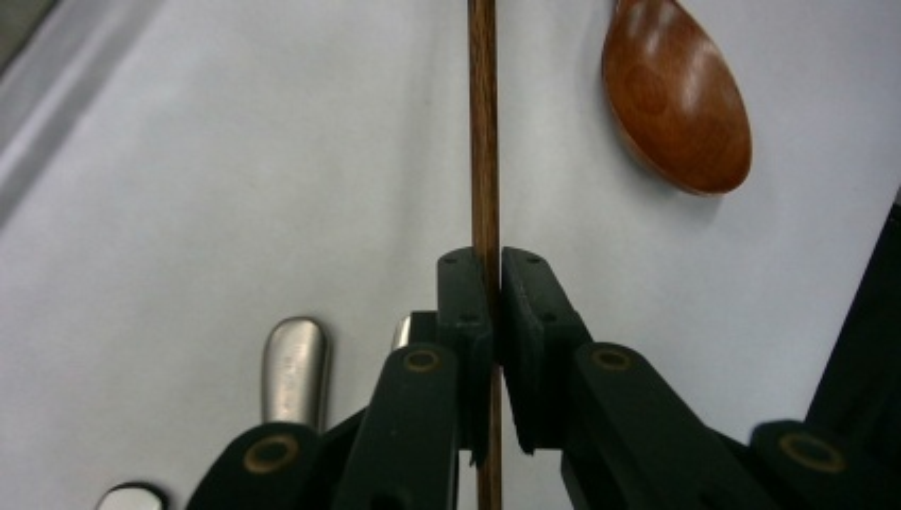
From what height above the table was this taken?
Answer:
The camera is at 140 millimeters.
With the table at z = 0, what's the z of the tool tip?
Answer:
The drop is 28 millimeters.
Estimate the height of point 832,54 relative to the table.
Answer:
It's 0 millimeters up.
